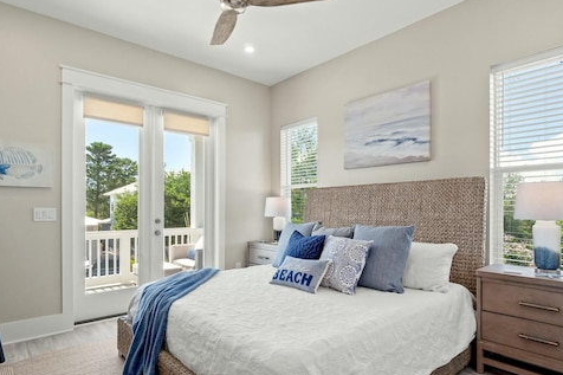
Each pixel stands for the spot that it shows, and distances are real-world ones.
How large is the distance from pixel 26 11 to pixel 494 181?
435cm

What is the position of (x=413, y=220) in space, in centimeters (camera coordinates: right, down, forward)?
(121, 31, 306)

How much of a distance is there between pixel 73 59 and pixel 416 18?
10.9 feet

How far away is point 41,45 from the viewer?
10.7 ft

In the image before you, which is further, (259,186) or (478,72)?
(259,186)

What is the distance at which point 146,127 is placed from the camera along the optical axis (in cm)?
392

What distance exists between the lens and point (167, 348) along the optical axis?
1.95 metres

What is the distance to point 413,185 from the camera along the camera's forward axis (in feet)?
10.3

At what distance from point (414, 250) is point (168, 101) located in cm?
312

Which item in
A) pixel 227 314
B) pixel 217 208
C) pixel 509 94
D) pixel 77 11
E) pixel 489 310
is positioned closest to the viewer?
pixel 227 314

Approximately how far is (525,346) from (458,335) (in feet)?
1.26

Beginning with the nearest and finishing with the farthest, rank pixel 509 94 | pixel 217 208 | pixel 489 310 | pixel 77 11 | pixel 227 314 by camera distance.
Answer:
1. pixel 227 314
2. pixel 489 310
3. pixel 509 94
4. pixel 77 11
5. pixel 217 208

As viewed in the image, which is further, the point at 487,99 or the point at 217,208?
the point at 217,208

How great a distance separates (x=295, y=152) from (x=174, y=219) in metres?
1.82

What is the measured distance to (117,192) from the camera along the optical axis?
3703 mm

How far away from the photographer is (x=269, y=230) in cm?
494

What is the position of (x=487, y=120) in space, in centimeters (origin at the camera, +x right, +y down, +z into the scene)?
(170, -55, 279)

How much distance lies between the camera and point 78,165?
11.4 feet

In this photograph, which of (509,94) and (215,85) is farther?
(215,85)

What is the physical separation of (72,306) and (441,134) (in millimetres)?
3864

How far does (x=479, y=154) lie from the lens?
2.83m

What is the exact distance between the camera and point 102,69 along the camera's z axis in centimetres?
361

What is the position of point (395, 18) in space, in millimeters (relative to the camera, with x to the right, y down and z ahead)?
(1074, -1576, 3258)
